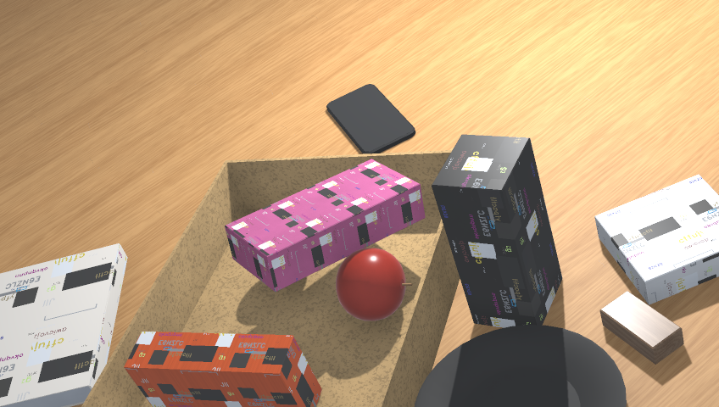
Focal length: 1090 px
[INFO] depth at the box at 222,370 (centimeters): 99.3
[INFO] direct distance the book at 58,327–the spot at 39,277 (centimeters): 10.8
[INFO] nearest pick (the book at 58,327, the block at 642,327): block
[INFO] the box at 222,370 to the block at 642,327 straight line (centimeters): 38.1
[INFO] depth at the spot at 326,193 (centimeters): 112.8
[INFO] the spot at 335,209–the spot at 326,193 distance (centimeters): 3.6
